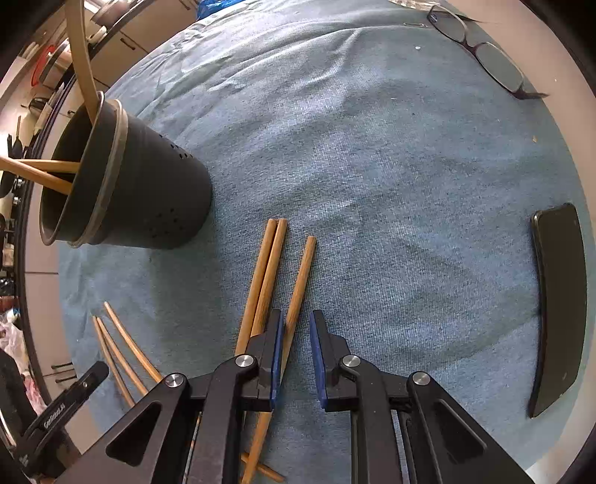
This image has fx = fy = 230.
**What is the depth separation between the spot at (425, 284) and the spot at (228, 333), the farther of the two? Answer in a sentence.**
The front-to-back separation from the spot at (425, 284) back to the spot at (228, 333) is 0.029m.

**Give me the range from the camera to the spot at (444, 102). Answer in a sentence.**
From where the picture was taken, the spot at (444, 102) is about 0.109m away.

**distance camera the spot at (272, 346)
Answer in a sentence.**
Measured from the camera, the spot at (272, 346) is 0.088m away.

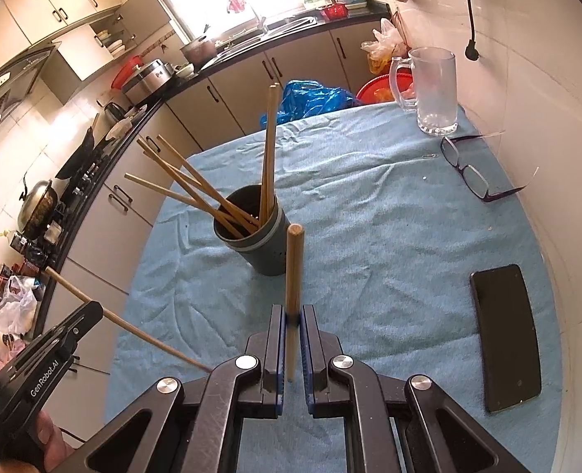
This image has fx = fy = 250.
**Give me the range from the camera to the spot at (343, 134). Answer in a sentence.**
From where the picture was taken, the spot at (343, 134) is about 0.465m away.

**distance camera the spot at (254, 181)
Answer in a sentence.**
Measured from the camera, the spot at (254, 181) is 0.477m away.

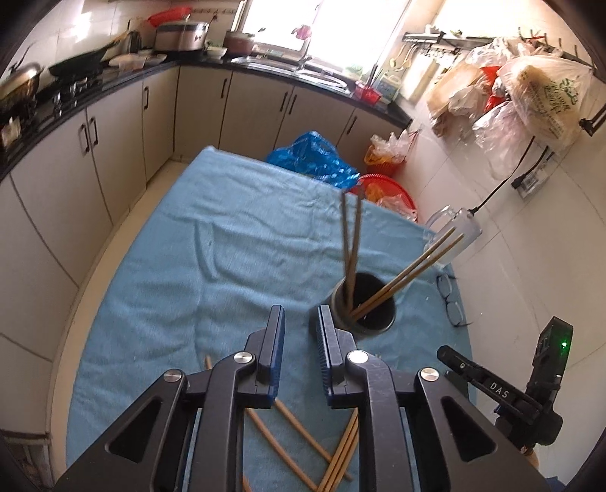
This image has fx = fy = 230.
**Give me the range from the camera to the spot at (481, 261). Answer in a sentence.**
From where the picture was taken, the spot at (481, 261) is about 0.565m away.

**distance camera the spot at (384, 228)
Answer in a sentence.**
Measured from the camera, the spot at (384, 228) is 0.530m away.

